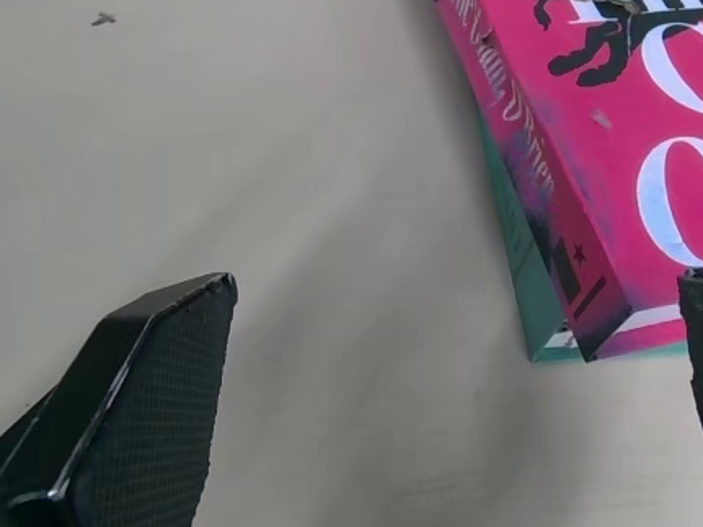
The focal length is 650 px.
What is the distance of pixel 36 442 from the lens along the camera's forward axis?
6.4 cm

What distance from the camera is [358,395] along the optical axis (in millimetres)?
174

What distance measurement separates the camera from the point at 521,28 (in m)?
0.17

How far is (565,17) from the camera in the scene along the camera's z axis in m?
0.17

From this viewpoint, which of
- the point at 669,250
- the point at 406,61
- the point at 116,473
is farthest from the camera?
the point at 406,61

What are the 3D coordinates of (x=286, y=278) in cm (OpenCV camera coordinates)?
(-1.9, 0.4, 19.2)

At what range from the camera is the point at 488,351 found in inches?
7.22

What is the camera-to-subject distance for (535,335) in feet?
0.59

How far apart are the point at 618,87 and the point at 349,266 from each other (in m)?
0.09

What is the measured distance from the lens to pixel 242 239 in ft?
0.65

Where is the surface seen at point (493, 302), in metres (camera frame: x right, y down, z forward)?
(0.043, 0.012, 0.192)

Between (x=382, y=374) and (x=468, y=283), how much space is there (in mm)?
40

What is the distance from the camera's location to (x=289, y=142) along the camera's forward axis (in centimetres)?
21.6

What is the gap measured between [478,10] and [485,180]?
58 mm

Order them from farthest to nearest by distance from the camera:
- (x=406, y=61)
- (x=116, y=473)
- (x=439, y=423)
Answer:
(x=406, y=61)
(x=439, y=423)
(x=116, y=473)

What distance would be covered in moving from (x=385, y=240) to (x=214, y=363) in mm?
112

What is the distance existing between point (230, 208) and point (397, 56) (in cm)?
8.7

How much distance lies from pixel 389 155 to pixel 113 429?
16.2cm

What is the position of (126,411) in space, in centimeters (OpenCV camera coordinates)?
(-2.3, 1.5, 6.8)

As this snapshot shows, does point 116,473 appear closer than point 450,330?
Yes

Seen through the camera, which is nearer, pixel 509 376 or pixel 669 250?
pixel 669 250

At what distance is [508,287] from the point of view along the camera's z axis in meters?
0.20

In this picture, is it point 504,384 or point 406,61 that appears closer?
point 504,384
